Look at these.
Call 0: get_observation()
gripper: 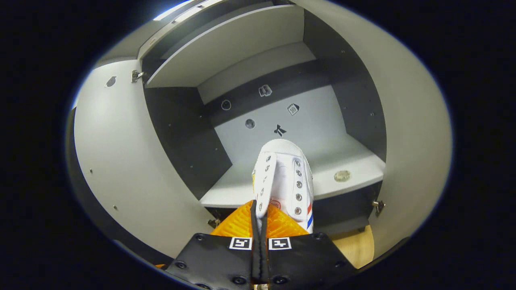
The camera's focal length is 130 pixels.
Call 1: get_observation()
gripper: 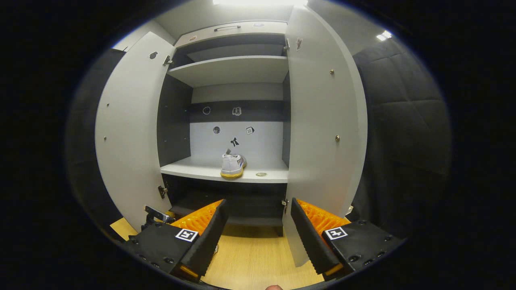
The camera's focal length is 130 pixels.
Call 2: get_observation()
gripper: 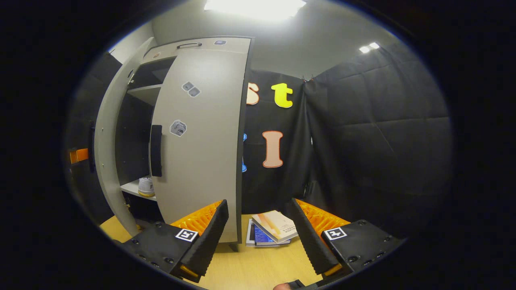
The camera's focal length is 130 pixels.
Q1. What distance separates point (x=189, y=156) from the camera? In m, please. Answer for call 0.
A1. Approx. 0.339 meters.

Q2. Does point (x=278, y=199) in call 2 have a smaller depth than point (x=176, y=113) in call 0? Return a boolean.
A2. False

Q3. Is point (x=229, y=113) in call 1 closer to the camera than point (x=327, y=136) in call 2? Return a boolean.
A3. True

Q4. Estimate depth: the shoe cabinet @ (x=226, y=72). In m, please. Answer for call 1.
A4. Approx. 0.407 meters.

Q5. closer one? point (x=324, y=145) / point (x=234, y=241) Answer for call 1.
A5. Point (x=324, y=145).

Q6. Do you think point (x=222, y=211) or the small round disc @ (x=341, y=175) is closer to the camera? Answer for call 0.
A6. The small round disc @ (x=341, y=175).

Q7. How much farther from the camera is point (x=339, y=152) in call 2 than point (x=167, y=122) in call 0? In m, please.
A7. 0.387 meters.

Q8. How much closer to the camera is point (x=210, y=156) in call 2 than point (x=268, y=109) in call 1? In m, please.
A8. 0.221 meters.

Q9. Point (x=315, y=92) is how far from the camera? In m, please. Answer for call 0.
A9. Approx. 0.326 meters.

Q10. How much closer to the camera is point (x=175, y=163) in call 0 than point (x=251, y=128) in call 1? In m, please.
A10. 0.278 meters.

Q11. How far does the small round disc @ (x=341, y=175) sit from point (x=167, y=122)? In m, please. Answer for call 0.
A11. Approx. 0.454 meters.

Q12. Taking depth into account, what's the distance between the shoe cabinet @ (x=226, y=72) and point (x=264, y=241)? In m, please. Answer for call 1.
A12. Approx. 0.822 meters.

